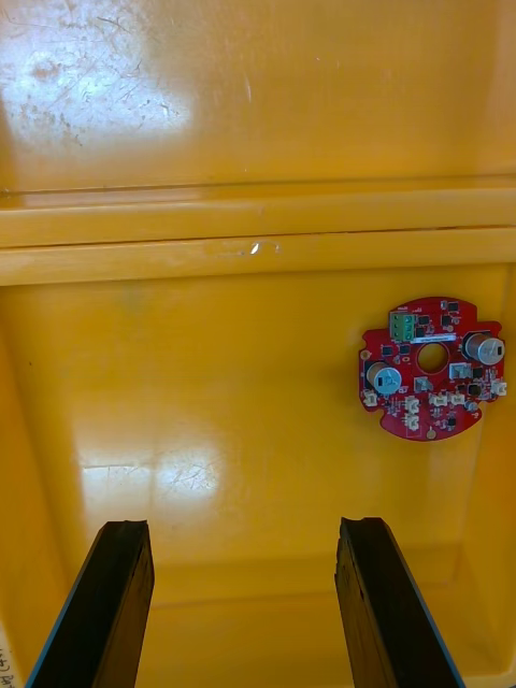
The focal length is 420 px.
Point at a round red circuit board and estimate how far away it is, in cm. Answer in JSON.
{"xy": [433, 368], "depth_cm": 26.1}
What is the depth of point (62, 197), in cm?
21.2
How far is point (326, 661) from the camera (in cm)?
29.2
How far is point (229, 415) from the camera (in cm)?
27.1
